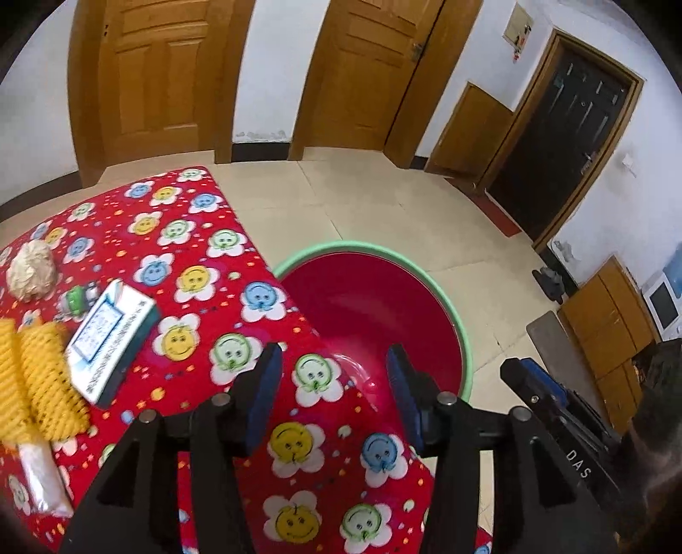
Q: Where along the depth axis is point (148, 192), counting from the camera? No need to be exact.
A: 25 centimetres
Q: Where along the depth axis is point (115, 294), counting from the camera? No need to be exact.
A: 14 centimetres
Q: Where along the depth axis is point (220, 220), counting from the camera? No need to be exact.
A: 24 centimetres
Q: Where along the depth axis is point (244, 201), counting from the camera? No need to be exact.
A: 114 centimetres
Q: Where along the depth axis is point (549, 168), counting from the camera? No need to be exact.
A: 157 centimetres
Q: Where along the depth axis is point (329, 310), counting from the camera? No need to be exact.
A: 37 centimetres
